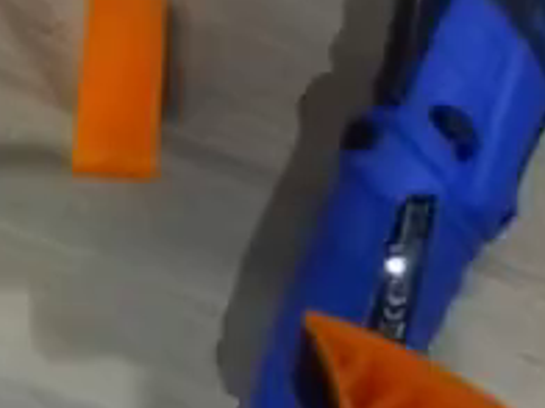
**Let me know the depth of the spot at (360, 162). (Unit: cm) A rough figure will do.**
approximately 30 cm

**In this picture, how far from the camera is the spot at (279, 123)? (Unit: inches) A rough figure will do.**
approximately 13 in

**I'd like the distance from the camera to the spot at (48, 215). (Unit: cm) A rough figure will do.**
approximately 33 cm

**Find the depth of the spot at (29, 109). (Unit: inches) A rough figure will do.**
approximately 12 in

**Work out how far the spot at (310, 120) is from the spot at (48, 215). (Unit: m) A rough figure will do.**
approximately 0.09 m

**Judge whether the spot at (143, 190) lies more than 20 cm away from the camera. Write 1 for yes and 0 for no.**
1

